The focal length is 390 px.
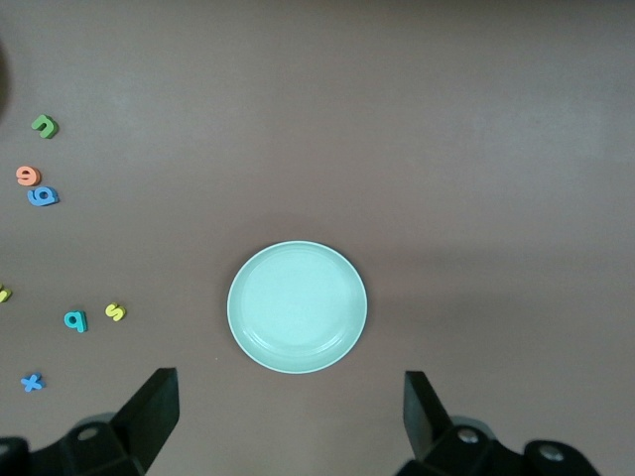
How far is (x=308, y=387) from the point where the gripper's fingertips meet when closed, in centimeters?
46.3

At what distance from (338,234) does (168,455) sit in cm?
44.4

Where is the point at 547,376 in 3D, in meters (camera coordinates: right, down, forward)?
(0.366, 0.220, 0.612)

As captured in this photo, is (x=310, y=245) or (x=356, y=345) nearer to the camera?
(x=310, y=245)

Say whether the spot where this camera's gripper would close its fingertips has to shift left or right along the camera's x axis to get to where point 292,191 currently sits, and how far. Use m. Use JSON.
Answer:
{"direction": "left", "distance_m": 0.028}

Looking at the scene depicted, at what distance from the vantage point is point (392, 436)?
618 millimetres

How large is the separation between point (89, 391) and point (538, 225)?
2.360ft

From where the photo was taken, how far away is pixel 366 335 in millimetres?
584

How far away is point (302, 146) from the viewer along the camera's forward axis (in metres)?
0.528

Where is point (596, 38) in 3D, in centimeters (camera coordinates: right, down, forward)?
(38.1, -27.7, 52.4)

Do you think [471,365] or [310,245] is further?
[471,365]

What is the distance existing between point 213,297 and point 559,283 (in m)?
0.524

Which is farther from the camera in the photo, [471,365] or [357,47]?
[471,365]

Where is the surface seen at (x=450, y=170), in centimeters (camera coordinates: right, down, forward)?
(18.7, -9.9, 54.5)

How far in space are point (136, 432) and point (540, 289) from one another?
0.614 m

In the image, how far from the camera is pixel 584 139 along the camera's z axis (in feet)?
1.798

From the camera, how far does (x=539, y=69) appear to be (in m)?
0.527

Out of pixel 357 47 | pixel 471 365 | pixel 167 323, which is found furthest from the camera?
pixel 471 365

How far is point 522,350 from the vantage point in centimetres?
60.2

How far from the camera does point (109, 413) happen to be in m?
0.584

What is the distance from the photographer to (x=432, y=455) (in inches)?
3.92

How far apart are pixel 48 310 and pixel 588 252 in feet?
2.652

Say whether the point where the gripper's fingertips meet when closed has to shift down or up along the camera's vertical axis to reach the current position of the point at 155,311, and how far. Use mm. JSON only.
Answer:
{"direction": "down", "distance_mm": 46}

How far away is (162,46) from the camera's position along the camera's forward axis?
0.495 meters

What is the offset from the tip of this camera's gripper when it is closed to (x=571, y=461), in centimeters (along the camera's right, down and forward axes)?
(7.2, -0.6, -7.2)

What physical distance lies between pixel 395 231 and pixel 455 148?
14.4cm

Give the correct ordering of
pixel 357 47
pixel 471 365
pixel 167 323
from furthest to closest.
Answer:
pixel 471 365
pixel 167 323
pixel 357 47
